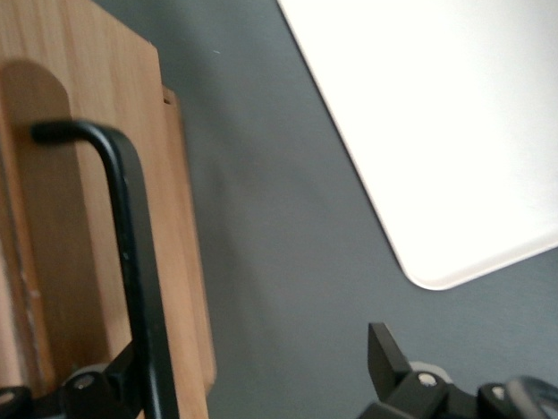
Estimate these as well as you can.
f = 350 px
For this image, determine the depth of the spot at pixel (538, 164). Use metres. 0.345m
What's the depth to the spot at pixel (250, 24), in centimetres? 37.3cm
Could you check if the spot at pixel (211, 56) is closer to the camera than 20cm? no
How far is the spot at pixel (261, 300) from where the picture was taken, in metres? 0.407m
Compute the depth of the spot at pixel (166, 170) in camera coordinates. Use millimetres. 226mm
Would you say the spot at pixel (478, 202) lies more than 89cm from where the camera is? no
